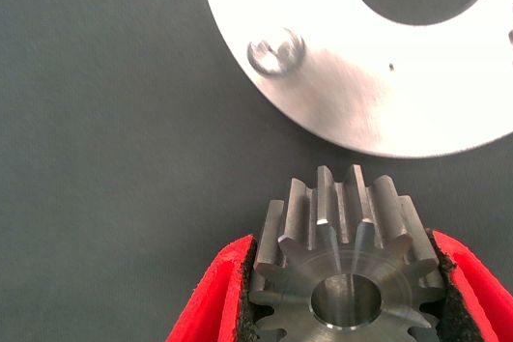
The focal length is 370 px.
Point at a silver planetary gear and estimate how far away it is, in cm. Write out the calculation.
Position in the image: (347, 261)
Edge pixels: (258, 245), (444, 294)
Apparent span = sqrt((444 - 258)^2 + (294 - 245)^2) = 192 px
Physical span: about 4.1 cm
Depth = focal length * physical span / apparent span = 370 * 4.1 / 192 = 7.9 cm
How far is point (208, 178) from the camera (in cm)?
14.4
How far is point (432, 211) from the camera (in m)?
0.145
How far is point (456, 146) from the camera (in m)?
0.129
